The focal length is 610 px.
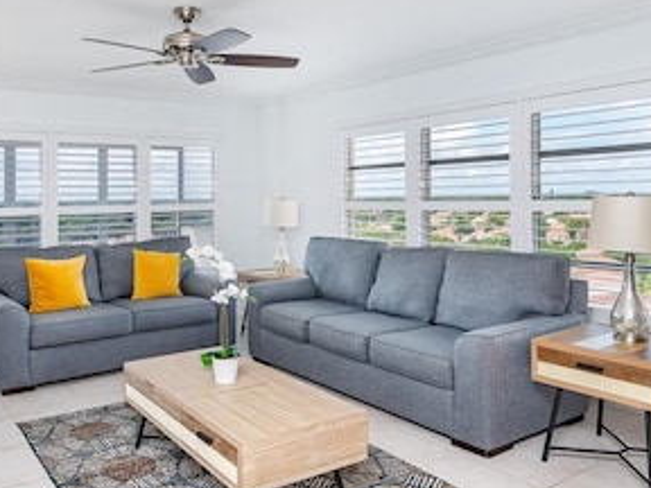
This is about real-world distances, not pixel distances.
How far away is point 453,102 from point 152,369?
10.2 feet

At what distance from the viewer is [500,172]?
15.3ft

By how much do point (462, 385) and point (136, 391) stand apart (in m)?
1.72

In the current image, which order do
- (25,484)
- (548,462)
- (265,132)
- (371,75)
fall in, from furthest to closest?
(265,132), (371,75), (548,462), (25,484)

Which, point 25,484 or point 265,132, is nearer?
point 25,484

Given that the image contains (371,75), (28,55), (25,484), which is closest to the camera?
(25,484)

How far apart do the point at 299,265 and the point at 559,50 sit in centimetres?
331

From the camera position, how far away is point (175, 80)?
5307mm

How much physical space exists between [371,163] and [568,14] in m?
2.15

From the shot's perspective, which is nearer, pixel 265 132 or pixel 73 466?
pixel 73 466

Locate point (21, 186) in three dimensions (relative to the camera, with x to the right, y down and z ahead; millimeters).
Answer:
(-2778, -526, 5130)

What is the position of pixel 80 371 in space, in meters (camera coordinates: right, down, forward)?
(-1.82, 0.93, 4.26)

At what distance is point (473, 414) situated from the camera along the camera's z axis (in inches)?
131

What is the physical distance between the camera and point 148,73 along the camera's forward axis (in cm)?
493

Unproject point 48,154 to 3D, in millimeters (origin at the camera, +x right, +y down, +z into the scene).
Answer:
(-2580, -829, 5248)

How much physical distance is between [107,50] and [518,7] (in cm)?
274

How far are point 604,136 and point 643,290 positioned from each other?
0.98m

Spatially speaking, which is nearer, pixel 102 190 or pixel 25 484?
pixel 25 484

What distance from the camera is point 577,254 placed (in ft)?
14.0

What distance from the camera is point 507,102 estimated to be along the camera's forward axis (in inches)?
179

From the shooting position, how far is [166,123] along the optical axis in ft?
19.8

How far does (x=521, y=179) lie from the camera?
4.52 metres

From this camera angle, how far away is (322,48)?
4.44 m
